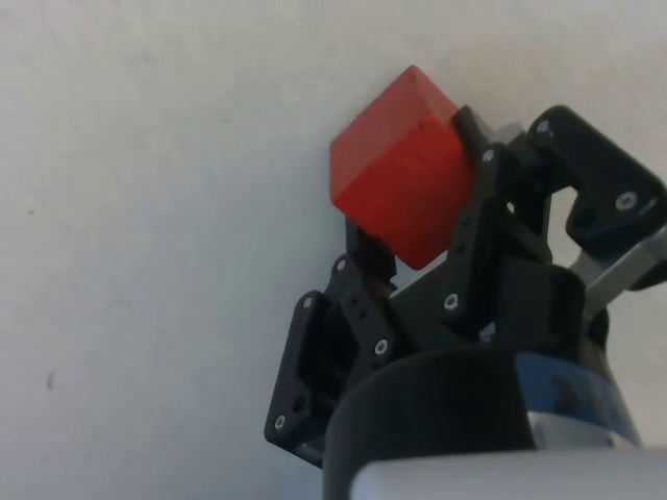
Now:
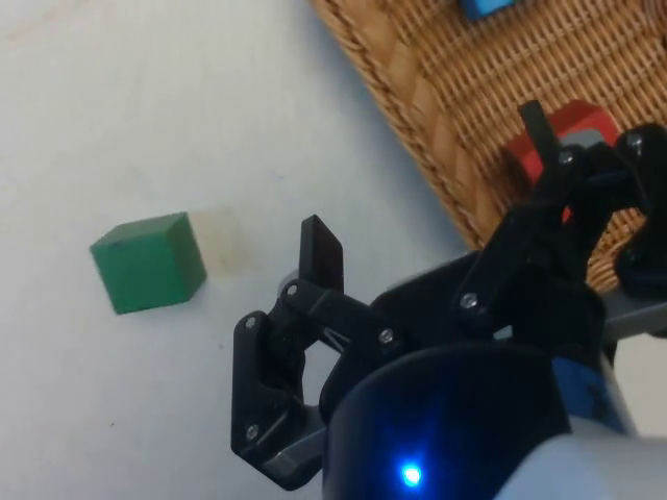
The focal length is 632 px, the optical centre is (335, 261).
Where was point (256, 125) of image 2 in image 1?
out of view
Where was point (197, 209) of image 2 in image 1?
out of view
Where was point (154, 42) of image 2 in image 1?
out of view
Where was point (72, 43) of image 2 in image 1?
out of view
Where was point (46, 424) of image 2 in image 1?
out of view
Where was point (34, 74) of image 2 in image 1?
out of view
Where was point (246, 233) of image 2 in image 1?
out of view
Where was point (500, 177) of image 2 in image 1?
out of view
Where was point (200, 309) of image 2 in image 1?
out of view
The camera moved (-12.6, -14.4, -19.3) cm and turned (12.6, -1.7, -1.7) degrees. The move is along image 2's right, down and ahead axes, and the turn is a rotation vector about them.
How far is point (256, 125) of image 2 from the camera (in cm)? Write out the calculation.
Match in image 1: out of view, so can't triangulate
Depth ≈ 41.3 cm
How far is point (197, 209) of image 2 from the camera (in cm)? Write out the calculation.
Match in image 1: out of view, so can't triangulate
Depth ≈ 43.5 cm
